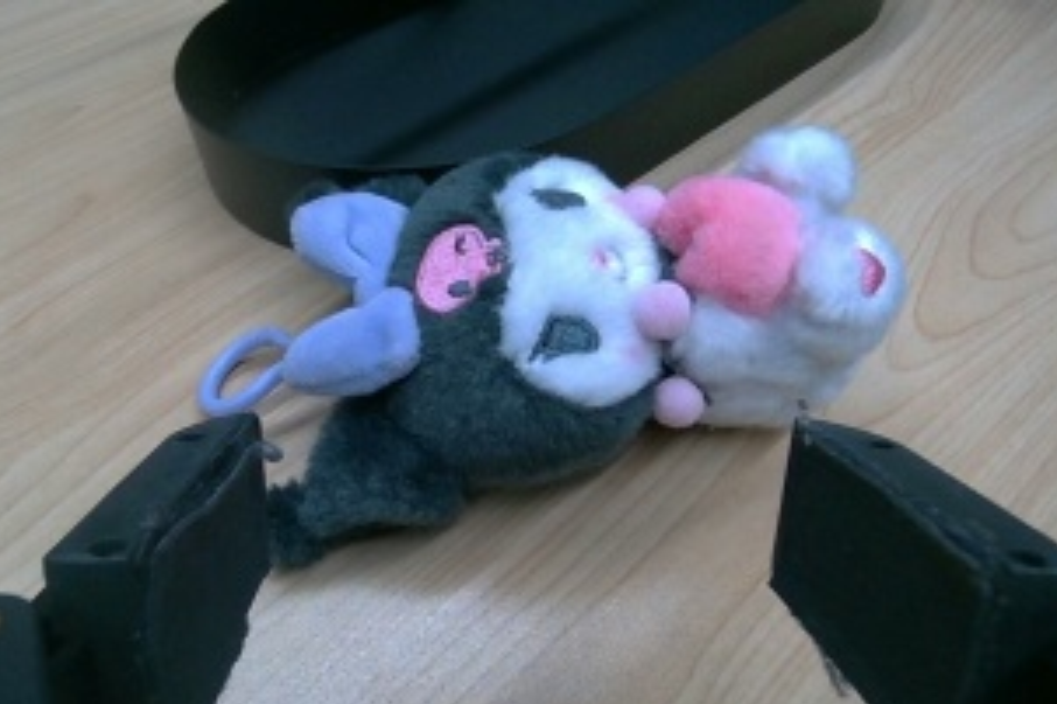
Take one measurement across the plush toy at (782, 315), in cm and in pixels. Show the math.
Physical span: about 4.9 cm
Opposite edges: (725, 177), (820, 407)
Apparent span = sqrt((820 - 725)^2 + (407 - 177)^2) = 249 px
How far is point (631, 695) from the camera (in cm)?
13.6
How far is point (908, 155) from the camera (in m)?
0.231
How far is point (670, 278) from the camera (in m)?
0.145
